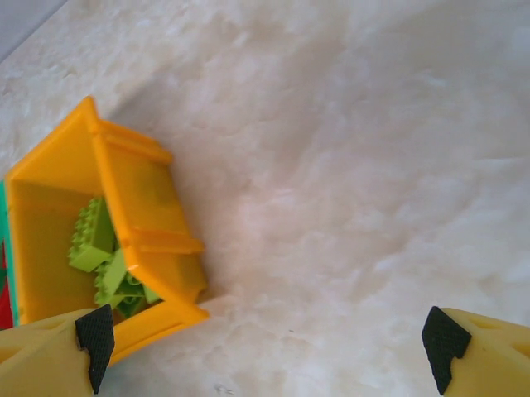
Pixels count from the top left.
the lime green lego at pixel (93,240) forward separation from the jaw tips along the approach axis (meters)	0.159
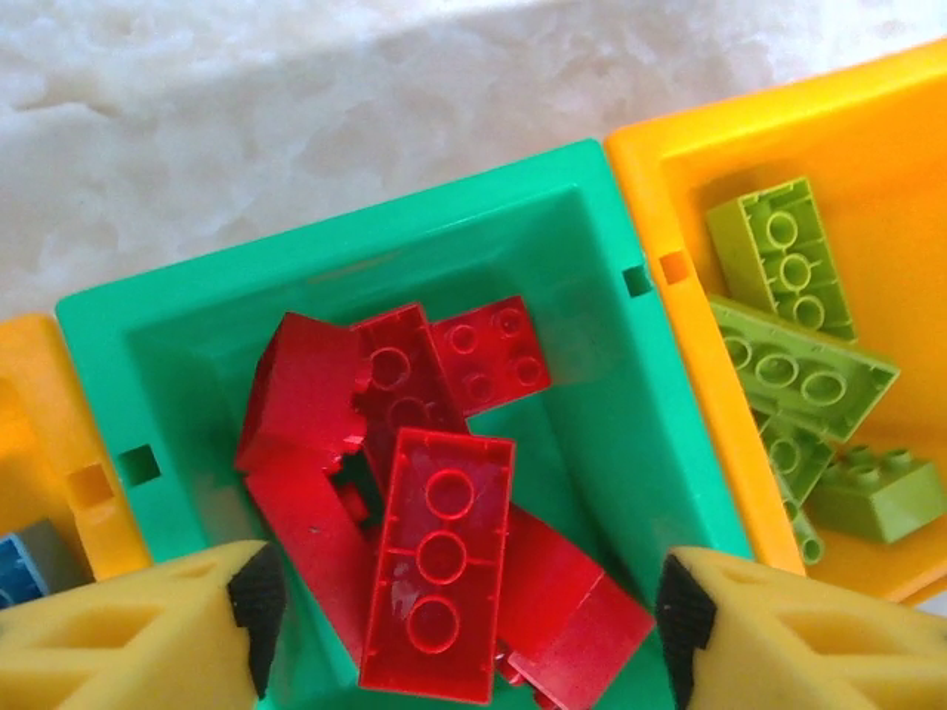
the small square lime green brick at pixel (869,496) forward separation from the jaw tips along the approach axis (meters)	0.091
